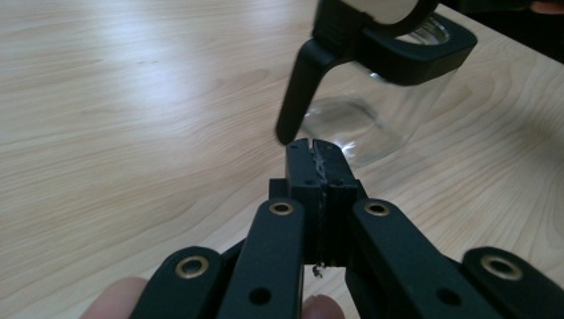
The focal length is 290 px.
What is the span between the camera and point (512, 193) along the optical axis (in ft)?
0.661

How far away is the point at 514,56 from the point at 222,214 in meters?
0.434

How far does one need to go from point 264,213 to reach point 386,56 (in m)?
0.095

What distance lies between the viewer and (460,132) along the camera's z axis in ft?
0.784

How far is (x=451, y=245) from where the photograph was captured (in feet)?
0.536

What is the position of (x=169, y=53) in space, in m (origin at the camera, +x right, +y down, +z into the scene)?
(-0.094, -0.089, 0.240)

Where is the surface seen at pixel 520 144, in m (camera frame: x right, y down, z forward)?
(0.203, -0.013, 0.243)

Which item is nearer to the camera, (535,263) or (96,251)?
(96,251)

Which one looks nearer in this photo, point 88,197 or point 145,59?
point 88,197

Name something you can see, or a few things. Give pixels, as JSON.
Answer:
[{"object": "jar", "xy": [371, 113]}]

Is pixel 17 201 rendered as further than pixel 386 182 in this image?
No

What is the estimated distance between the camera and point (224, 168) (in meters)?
0.171

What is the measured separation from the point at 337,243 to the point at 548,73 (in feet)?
1.426

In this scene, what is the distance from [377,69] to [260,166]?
8.6 cm

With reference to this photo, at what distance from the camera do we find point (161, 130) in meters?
0.182

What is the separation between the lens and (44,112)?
176 mm

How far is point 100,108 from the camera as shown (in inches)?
7.33

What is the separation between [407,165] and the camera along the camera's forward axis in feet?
0.659
